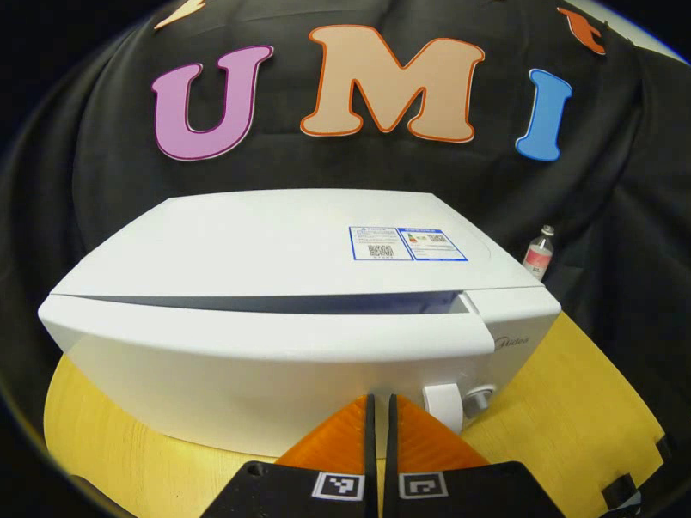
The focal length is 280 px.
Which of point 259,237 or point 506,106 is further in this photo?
point 506,106

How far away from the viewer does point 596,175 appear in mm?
492

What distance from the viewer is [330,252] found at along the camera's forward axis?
190mm

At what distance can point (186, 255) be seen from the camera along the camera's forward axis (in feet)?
0.600

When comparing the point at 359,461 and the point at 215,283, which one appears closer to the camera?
the point at 359,461

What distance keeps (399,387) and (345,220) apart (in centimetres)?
16.6

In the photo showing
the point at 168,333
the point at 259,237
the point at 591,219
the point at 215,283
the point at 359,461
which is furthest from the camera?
the point at 591,219

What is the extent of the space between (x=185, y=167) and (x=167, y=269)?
49.5 centimetres

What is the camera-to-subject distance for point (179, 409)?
16.0 centimetres

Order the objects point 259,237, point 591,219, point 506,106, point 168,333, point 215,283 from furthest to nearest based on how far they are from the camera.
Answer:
point 591,219, point 506,106, point 259,237, point 215,283, point 168,333

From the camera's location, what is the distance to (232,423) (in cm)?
16.7

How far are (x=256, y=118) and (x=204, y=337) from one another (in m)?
0.522

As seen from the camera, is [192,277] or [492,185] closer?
[192,277]

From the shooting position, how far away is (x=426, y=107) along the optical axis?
44.8 cm

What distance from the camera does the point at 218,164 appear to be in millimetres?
522

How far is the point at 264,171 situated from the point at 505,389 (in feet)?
2.049

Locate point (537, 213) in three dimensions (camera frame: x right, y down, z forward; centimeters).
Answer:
(45.9, -14.0, 54.3)

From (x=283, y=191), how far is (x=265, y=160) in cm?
25.4

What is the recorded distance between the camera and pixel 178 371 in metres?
0.127

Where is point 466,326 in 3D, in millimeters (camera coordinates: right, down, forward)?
(62, 40, 129)

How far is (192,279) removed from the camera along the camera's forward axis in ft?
0.513

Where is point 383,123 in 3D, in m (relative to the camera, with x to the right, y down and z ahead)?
(0.063, -0.299, 0.468)

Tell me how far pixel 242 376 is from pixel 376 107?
52.2 centimetres
